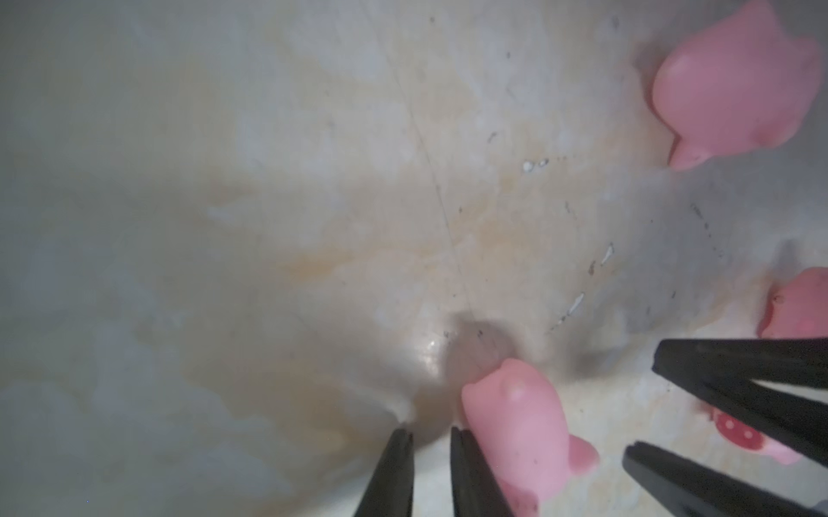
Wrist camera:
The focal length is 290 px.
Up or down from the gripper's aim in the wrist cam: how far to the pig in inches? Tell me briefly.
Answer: Estimate: 0.6 in up.
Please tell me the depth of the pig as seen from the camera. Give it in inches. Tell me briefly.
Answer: It's 3.2 in away.
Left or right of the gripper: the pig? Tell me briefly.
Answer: Right, as far as I can tell.
